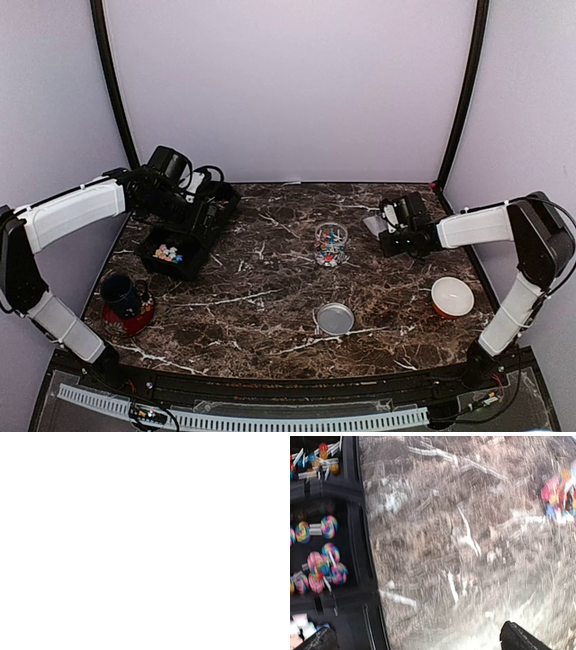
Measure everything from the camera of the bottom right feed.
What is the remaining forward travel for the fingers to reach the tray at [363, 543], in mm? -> 142
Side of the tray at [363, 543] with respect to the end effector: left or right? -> left
